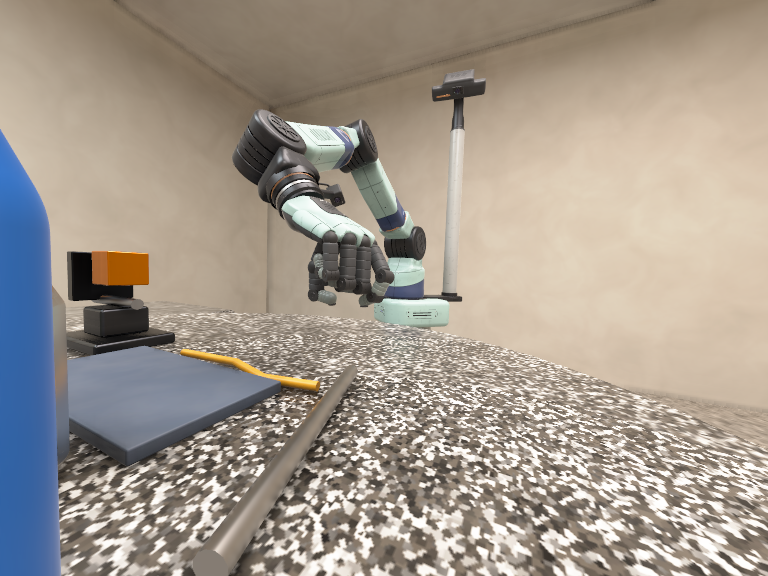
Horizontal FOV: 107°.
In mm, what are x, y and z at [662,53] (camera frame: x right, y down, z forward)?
(2079, -1751, 2108)

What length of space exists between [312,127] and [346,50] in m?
3.019

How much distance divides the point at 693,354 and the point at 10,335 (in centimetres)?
317.0

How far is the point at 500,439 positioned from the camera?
0.737 feet

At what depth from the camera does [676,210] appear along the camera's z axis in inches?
82.97

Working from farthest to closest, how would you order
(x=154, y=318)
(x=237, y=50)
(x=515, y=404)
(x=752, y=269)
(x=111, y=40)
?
(x=237, y=50) → (x=111, y=40) → (x=752, y=269) → (x=154, y=318) → (x=515, y=404)

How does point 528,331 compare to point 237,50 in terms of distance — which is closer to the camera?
point 528,331

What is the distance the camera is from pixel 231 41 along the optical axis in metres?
2.648

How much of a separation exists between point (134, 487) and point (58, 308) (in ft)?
0.366

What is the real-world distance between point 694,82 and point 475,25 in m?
1.679

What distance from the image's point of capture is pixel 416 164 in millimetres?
2940

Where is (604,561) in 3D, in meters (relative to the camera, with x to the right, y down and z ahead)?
(0.102, 0.126, 0.130)

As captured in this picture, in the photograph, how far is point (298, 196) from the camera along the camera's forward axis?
32.7cm

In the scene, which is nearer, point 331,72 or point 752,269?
point 752,269

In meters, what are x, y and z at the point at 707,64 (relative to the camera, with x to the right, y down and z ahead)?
(2.303, -1.591, 2.010)

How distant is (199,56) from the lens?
2.854 metres

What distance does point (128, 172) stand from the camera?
2.426 meters

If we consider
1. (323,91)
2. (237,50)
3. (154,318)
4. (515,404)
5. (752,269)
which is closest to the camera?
(515,404)

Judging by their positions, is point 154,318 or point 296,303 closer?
point 154,318

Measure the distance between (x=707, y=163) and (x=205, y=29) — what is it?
419.8cm

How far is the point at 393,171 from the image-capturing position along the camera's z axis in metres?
3.052

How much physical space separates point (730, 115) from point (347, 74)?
320.0 cm

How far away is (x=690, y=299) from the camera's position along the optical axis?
2.093 m
